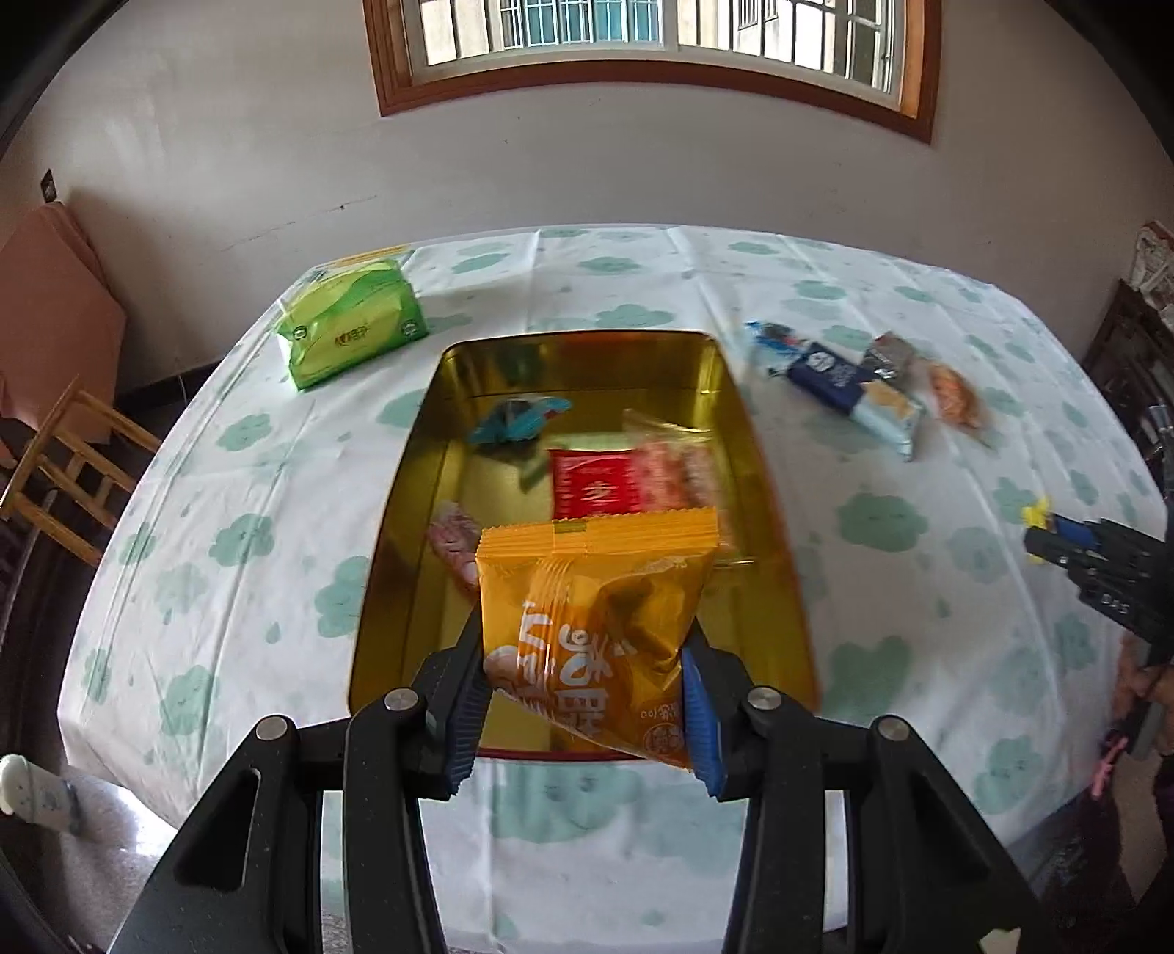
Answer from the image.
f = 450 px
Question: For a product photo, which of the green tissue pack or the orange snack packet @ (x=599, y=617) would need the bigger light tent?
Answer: the green tissue pack

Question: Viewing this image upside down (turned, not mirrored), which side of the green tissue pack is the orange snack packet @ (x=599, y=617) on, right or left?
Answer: left

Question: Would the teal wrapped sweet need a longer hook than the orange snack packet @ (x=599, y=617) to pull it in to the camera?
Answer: yes

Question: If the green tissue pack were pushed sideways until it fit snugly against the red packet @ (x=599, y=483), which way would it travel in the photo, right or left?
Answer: right

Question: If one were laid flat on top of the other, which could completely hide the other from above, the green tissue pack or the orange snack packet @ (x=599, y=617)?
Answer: the green tissue pack

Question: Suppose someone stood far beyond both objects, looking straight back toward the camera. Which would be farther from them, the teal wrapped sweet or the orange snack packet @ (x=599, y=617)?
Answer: the orange snack packet

